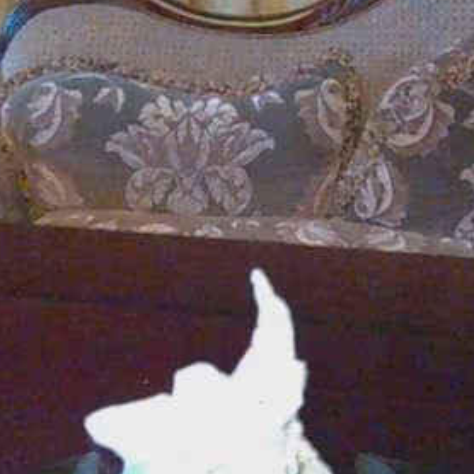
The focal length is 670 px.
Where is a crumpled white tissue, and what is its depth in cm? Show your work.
Location: (208, 435)
Edge pixels: (122, 471), (304, 387)
Apparent span = sqrt((304 - 122)^2 + (471 - 387)^2) = 200 px
Physical span ≈ 6.8 cm
Depth = focal length * physical span / apparent span = 670 * 6.8 / 200 = 22.8 cm
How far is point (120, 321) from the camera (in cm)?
31.3
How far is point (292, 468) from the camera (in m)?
0.212
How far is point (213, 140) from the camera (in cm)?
126.8
